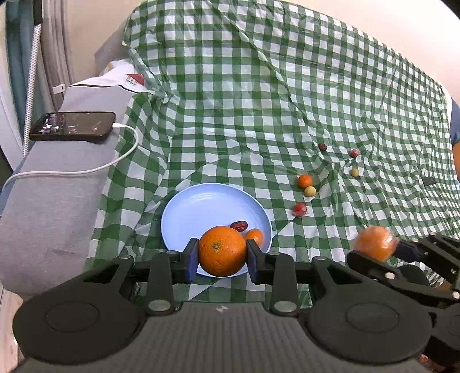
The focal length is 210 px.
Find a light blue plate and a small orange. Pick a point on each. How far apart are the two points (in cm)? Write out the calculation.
Light blue plate: pixel (200, 207), depth ≈ 41.2 cm
Small orange: pixel (253, 232), depth ≈ 36.5 cm
Offset in the image plane ≈ 10.4 cm
Depth offset = 41.2 − 36.5 = 4.7 cm
Total distance = √(offset in the image plane² + depth offset²) = √(10.4² + 4.7²) = 11.4 cm
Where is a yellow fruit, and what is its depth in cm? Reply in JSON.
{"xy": [309, 192], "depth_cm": 47.9}
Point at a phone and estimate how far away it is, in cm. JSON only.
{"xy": [86, 126], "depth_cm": 28.6}
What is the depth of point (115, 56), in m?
0.53
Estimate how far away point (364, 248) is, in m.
0.15
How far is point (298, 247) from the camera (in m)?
0.39
